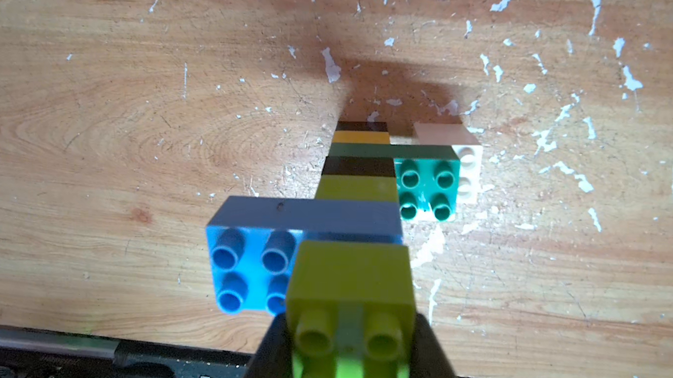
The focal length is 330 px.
Estimate the sideways and vertical offset of the blue brick from the gripper's line of sight. Report lengths in centimeters. Answer in a sentence.

I'd say 2.5 cm left and 2.4 cm up.

What is the depth gap between the gripper fingertips and the blue brick, along the approach direction only, in centimeters? Tell me briefly.

Around 1.1 cm to go.

